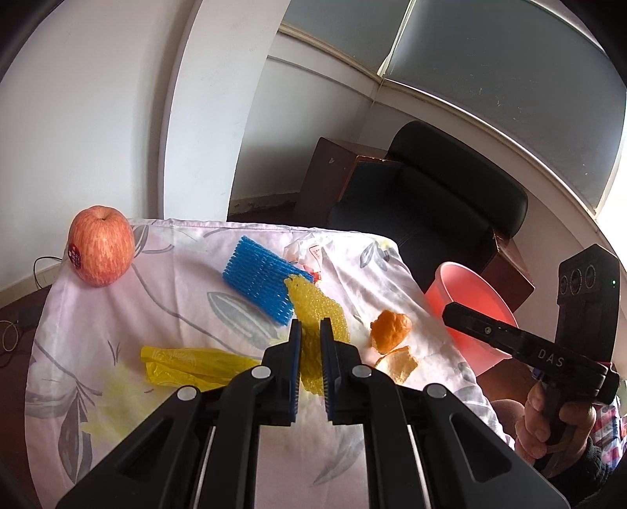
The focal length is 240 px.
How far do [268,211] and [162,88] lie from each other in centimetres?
89.9

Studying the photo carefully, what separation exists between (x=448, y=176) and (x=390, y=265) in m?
0.914

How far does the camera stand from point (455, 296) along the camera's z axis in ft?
1.474

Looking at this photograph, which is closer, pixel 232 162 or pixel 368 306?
pixel 368 306

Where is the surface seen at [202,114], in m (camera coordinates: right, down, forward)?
(-0.320, -0.445, 0.555)

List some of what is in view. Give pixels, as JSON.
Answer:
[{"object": "worktop", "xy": [98, 313]}, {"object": "yellow foam net", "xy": [318, 305]}]

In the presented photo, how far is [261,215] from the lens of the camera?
49.69 inches

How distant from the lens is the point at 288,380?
0.253 feet

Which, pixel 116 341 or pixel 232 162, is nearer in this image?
pixel 116 341

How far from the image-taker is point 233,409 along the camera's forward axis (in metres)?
0.061

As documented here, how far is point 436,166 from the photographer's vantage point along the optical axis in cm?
100.8

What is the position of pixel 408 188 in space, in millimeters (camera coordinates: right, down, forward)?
(473, -371, 1061)

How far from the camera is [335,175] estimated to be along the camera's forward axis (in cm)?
81.6

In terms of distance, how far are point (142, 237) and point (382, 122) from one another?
1556 millimetres

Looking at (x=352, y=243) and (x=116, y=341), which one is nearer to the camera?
(x=116, y=341)

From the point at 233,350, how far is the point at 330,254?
0.200 meters

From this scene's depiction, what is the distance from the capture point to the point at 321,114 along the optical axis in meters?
1.143

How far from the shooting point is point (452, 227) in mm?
967
